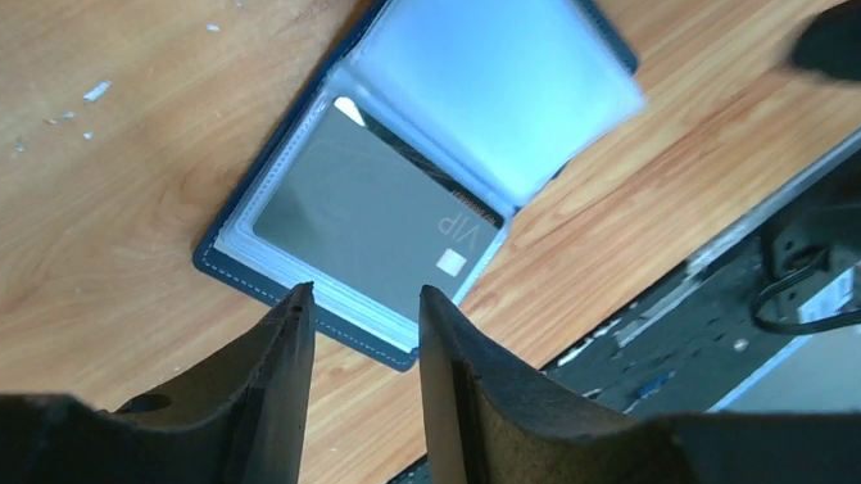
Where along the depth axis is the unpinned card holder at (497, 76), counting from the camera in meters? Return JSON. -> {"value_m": 0.187}
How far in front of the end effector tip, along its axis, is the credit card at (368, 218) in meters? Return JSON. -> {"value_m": 0.045}
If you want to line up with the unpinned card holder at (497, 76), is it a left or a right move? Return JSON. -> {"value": "right"}
